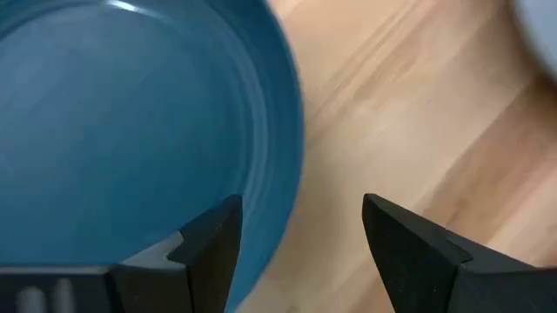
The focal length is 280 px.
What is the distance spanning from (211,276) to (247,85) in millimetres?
120

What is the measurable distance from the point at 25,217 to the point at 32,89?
77 mm

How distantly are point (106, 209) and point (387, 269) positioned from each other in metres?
0.157

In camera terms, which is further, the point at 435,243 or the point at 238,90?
the point at 238,90

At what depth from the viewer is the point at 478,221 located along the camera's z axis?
0.163 m

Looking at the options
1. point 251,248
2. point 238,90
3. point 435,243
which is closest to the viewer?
point 435,243

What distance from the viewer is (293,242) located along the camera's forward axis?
0.164m

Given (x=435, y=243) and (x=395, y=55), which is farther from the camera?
(x=395, y=55)

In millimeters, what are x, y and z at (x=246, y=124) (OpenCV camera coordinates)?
(-20, -20, 167)

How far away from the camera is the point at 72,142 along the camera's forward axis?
0.551ft

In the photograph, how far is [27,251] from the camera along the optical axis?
0.534ft

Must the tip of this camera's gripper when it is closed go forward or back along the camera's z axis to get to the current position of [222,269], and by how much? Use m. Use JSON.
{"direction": "back", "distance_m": 0.030}

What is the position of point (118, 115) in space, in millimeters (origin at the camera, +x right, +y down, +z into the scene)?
(-98, -26, 169)

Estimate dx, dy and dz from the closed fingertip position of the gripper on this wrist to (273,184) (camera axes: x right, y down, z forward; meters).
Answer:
(-0.014, -0.005, 0.047)

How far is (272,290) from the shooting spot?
162 mm

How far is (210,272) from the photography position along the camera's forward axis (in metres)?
0.070

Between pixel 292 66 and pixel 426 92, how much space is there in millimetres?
86

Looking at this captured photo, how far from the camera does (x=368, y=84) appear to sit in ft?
0.559

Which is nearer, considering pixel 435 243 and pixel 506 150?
pixel 435 243

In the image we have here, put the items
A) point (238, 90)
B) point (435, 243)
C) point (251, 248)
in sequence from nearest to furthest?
1. point (435, 243)
2. point (251, 248)
3. point (238, 90)

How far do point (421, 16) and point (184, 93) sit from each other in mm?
154

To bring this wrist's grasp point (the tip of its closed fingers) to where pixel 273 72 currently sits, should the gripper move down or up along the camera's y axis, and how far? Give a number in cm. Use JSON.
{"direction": "up", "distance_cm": 6.6}

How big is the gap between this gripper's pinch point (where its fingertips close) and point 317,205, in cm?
5.7

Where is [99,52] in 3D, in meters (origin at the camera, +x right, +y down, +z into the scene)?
(-0.111, -0.066, 0.172)

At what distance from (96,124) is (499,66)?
24.7 cm

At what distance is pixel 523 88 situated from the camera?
0.168 m

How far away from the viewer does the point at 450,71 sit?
0.170 meters
